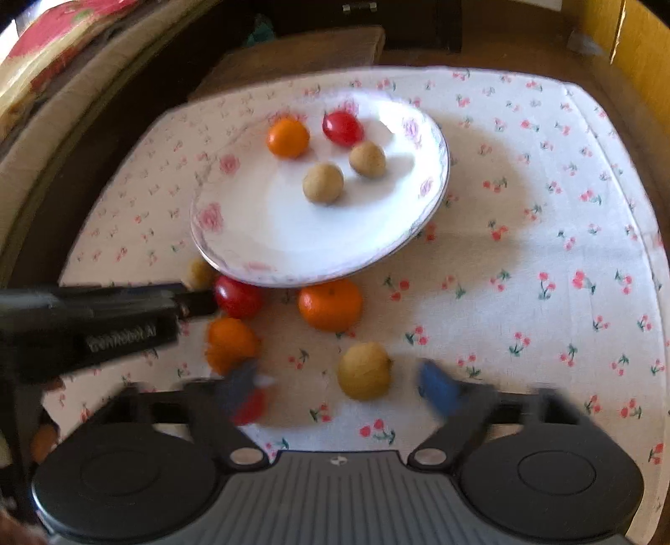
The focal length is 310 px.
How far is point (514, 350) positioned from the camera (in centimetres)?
15.1

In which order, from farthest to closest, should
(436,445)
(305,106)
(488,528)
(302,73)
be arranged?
(302,73)
(305,106)
(436,445)
(488,528)

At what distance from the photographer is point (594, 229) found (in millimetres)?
158

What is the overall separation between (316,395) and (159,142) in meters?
0.370

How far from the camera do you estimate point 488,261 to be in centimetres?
17.3

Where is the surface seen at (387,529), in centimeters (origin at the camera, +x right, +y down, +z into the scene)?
(0.8, 3.8, 3.9)

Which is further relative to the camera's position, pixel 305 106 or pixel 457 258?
pixel 305 106

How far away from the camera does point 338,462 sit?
0.056m

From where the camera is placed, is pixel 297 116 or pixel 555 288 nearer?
pixel 555 288

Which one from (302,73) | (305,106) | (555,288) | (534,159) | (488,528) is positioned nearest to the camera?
(488,528)

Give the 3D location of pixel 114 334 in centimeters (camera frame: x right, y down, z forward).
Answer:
(-8.3, 1.6, 9.4)

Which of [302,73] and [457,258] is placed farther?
[302,73]

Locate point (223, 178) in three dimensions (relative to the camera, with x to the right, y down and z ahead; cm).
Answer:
(-9.1, -9.1, 22.7)

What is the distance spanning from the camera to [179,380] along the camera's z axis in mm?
189

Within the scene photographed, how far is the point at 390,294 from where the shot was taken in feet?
0.592

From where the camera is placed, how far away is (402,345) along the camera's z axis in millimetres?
168

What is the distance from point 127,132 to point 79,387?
378mm

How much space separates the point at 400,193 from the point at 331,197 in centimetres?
4.6

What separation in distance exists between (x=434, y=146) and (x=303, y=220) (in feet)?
0.335

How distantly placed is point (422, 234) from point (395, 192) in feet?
0.116

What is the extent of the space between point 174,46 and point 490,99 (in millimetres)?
553

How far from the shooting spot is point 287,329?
0.187 metres

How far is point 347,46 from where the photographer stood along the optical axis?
319 millimetres
